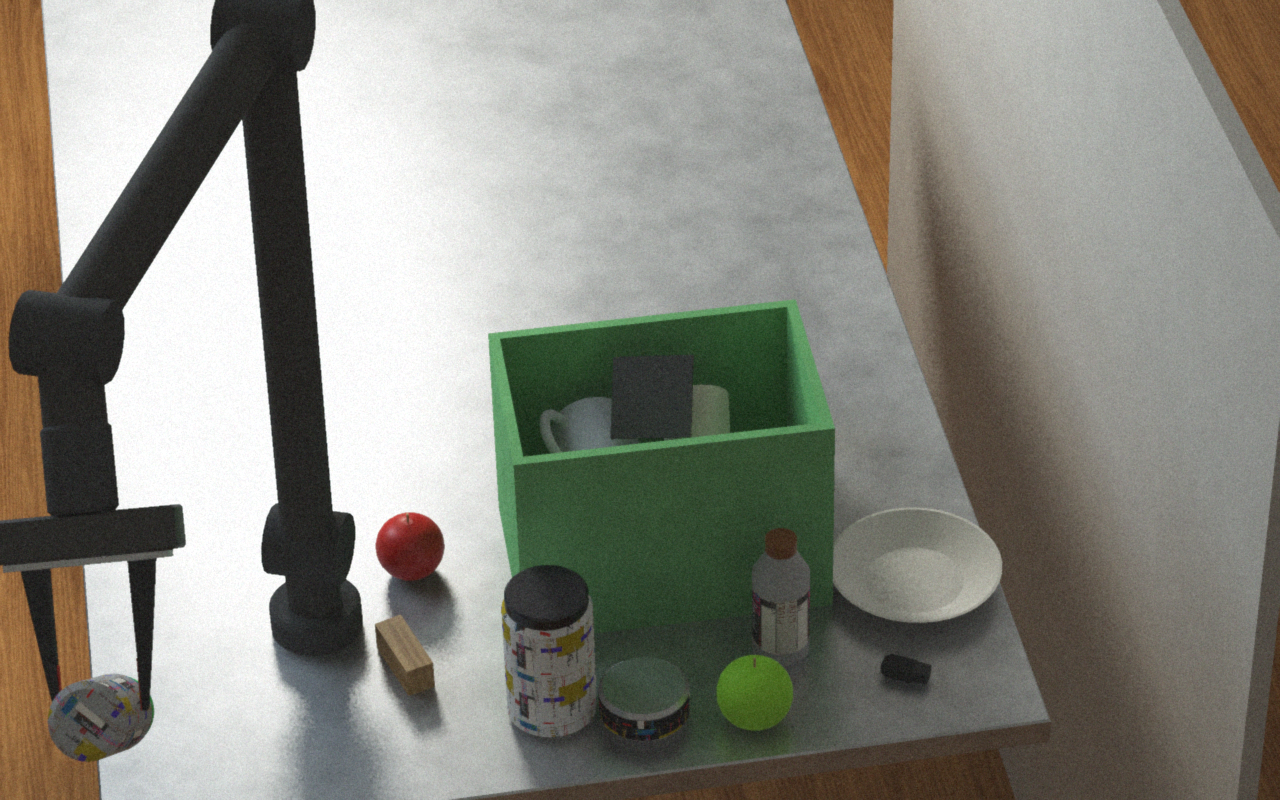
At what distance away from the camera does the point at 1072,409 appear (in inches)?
156.40

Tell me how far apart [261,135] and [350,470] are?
2.058ft

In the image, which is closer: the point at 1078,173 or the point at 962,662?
the point at 962,662

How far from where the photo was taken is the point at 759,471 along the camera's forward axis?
3.413m

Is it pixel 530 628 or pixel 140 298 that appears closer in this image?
pixel 530 628

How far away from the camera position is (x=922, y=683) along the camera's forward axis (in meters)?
3.441

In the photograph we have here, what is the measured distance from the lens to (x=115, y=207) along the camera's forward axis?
2.974 meters

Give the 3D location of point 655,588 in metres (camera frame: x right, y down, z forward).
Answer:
(0.015, 0.179, 3.484)

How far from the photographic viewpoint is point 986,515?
4.493 m

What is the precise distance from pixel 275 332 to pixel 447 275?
0.690 m

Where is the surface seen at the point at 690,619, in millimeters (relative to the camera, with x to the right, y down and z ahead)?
(48, 210, 3516)

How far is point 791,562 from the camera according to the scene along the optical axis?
340.5 cm

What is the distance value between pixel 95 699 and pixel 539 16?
1.672m

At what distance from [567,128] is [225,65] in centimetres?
114.0

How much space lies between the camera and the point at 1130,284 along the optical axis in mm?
3659

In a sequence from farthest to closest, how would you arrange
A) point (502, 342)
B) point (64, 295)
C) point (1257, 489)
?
1. point (502, 342)
2. point (1257, 489)
3. point (64, 295)

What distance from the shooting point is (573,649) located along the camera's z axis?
131.17 inches
